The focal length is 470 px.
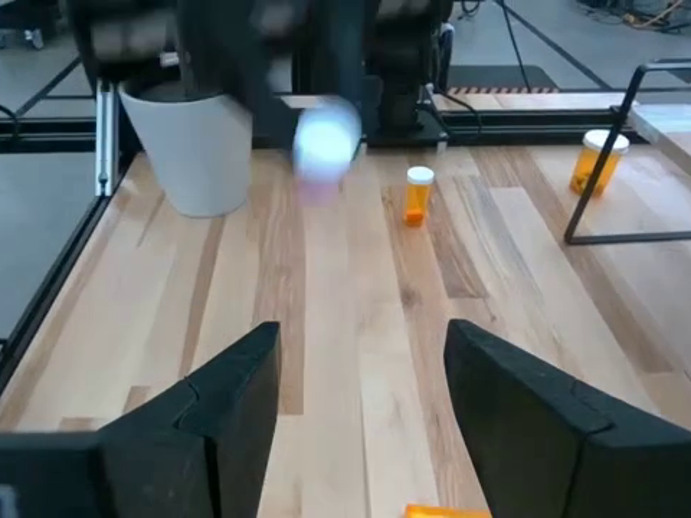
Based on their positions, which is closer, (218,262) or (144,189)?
(218,262)

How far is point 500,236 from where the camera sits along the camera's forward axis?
0.504 meters

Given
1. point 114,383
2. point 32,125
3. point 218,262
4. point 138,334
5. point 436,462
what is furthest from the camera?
point 32,125

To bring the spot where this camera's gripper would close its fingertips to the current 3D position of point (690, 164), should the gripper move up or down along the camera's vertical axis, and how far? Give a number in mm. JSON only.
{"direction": "up", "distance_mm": 86}

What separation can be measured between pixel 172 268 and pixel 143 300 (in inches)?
1.87

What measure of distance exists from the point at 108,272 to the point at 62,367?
4.48 inches

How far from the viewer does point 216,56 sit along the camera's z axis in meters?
0.213

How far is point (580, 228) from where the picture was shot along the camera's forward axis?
51.8cm

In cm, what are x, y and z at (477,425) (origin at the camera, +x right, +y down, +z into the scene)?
(2.5, 3.1, 8.9)

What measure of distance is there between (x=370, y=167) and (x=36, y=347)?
0.421m

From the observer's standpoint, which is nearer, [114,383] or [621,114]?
[114,383]

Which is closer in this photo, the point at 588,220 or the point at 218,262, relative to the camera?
the point at 218,262

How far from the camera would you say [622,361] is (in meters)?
0.385

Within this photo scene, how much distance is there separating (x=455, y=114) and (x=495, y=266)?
0.300 m

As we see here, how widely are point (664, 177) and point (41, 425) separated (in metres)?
0.717

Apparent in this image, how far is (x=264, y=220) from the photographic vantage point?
1.696ft

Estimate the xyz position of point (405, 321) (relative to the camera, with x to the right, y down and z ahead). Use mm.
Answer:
(51, 55, 410)

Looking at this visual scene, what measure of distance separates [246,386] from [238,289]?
1.220 ft

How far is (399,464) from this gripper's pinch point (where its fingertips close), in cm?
23.9

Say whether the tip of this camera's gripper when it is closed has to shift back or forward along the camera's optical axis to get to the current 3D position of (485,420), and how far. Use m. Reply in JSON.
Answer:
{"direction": "back", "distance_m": 0.024}

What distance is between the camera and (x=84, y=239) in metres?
0.483

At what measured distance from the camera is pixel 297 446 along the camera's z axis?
0.321 meters

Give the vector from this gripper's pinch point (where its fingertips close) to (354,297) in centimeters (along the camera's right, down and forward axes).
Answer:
(0.4, 1.6, 32.2)

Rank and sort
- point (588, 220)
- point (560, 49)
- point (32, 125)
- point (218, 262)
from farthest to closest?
point (560, 49) → point (32, 125) → point (588, 220) → point (218, 262)

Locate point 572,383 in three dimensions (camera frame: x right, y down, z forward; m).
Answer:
(0.035, 0.020, 0.075)

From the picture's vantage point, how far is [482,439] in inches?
3.40

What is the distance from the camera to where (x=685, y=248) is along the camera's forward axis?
0.498 m
